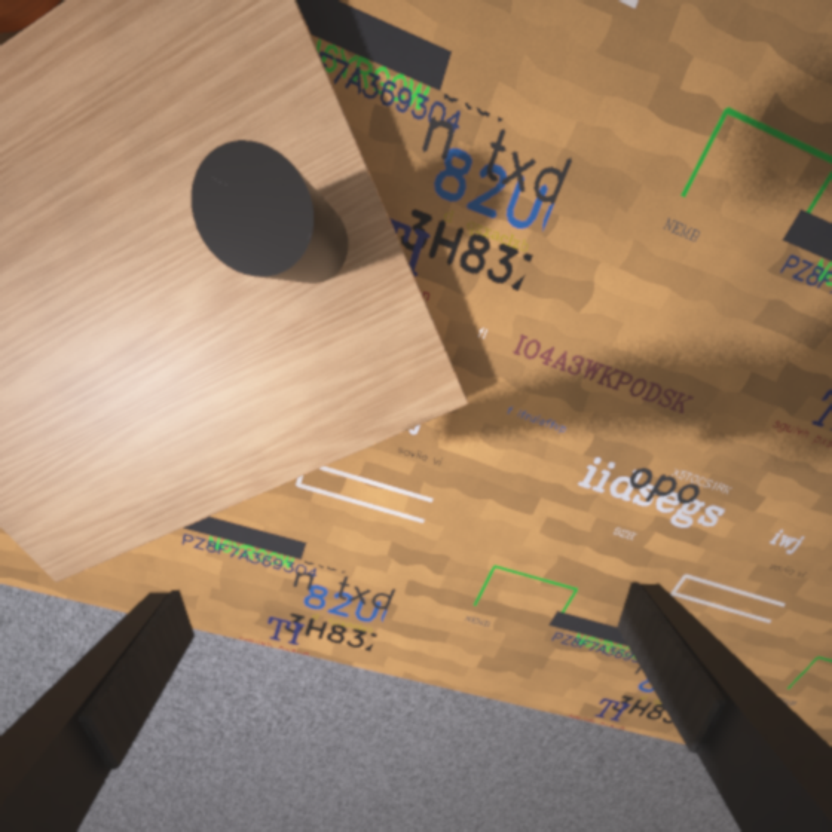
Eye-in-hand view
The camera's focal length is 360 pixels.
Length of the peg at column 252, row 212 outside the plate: 4.6 cm
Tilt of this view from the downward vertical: 19 degrees
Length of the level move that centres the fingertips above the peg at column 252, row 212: 9.9 cm
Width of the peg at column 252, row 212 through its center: 2.7 cm
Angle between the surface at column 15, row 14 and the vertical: 2 degrees
